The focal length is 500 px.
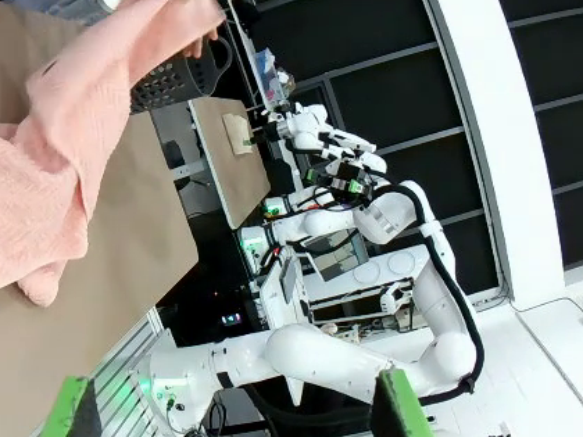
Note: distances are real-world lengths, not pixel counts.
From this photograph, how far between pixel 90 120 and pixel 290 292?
2.060 meters

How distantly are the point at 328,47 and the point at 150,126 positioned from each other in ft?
10.935

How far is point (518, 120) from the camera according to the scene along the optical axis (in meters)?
3.798

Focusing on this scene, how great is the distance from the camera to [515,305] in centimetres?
404.1

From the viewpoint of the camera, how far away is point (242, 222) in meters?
2.182

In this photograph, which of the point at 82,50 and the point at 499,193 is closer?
the point at 82,50

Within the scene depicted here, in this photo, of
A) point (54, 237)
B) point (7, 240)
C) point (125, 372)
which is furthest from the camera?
point (125, 372)

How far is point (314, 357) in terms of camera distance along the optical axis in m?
0.955

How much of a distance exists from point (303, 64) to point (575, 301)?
2.974 meters

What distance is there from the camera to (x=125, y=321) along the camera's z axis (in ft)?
2.623

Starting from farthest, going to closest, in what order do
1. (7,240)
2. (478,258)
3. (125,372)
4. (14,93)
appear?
(478,258)
(125,372)
(14,93)
(7,240)

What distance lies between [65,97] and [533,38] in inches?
162.53

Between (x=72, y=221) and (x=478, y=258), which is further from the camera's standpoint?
(x=478, y=258)

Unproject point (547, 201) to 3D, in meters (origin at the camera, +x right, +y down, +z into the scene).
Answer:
(2.151, -0.159, 3.864)

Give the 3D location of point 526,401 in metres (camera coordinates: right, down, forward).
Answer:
(1.434, 1.065, 2.665)

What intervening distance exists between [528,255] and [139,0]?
4.075 meters

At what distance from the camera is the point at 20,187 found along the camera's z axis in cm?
55.4

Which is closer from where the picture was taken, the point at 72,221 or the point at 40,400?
the point at 40,400

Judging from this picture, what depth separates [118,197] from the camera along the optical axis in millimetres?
907

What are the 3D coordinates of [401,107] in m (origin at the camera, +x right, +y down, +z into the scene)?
(0.955, -0.951, 4.202)

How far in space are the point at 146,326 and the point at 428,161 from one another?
3558mm

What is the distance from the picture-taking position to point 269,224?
2.194 metres

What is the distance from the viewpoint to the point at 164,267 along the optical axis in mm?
1021
